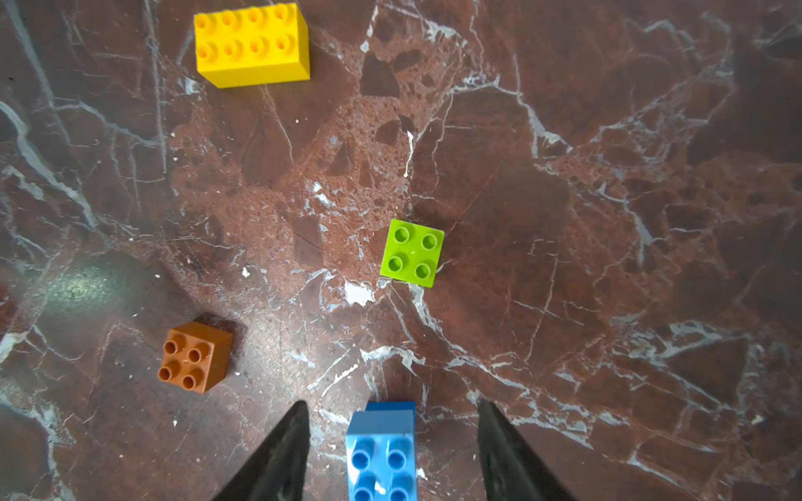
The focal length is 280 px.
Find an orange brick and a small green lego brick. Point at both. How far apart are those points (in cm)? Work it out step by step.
Orange brick: pixel (196, 345), depth: about 17.6 cm
Small green lego brick: pixel (413, 247), depth: about 16.4 cm
Difference in the image plane: about 14.6 cm
Depth difference = 17.6 - 16.4 = 1.2 cm
Straight-line distance = sqrt(difference in the image plane^2 + depth difference^2) = sqrt(14.6^2 + 1.2^2) = 14.6 cm
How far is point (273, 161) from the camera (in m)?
0.188
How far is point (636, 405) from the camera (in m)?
0.176
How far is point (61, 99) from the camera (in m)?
0.199
